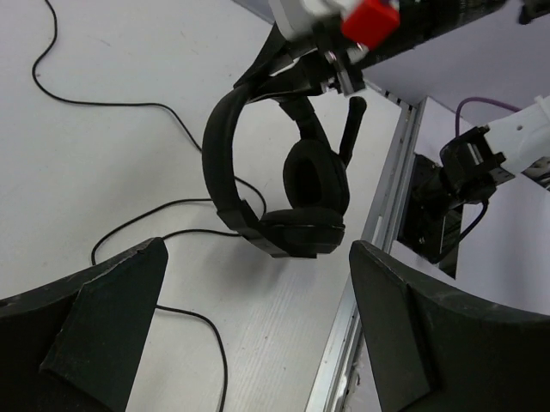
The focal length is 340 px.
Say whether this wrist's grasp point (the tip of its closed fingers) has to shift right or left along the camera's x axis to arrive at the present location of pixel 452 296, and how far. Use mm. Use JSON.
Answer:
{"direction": "right", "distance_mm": 51}

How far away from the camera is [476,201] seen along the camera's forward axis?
474 mm

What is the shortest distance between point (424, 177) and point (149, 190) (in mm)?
453

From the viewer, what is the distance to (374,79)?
740 millimetres

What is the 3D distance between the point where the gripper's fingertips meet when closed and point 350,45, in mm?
143

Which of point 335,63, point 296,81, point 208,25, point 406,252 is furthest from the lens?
point 208,25

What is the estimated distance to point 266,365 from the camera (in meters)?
0.359

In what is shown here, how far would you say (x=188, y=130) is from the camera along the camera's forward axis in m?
0.470

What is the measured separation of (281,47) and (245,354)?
0.297 metres

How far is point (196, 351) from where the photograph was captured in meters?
0.342

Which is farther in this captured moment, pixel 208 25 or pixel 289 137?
pixel 208 25

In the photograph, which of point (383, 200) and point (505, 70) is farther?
point (505, 70)

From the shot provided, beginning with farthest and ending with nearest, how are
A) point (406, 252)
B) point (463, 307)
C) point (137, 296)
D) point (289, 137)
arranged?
point (289, 137) > point (406, 252) > point (137, 296) > point (463, 307)

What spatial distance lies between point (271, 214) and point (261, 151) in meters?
0.198

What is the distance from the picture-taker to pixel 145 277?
128 mm

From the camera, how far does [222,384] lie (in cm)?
33.6

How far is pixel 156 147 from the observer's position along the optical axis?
439 mm

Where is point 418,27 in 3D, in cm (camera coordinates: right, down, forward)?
(10.0, -12.1, 22.2)

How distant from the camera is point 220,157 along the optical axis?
10.50 inches

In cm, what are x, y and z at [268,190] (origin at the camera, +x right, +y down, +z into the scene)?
(0.0, -2.7, 46.8)

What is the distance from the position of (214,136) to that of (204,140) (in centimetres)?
1.1

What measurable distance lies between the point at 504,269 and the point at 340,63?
532 millimetres

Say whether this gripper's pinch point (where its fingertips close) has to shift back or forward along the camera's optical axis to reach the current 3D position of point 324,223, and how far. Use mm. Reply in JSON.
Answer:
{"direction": "forward", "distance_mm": 162}

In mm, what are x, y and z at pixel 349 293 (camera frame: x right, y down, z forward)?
(105, 109, 437)

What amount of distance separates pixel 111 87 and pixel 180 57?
5.05 inches

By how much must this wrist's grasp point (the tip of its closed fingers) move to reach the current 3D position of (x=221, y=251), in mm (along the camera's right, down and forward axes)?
(-51, 33, 253)

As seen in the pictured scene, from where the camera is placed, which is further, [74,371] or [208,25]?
[208,25]
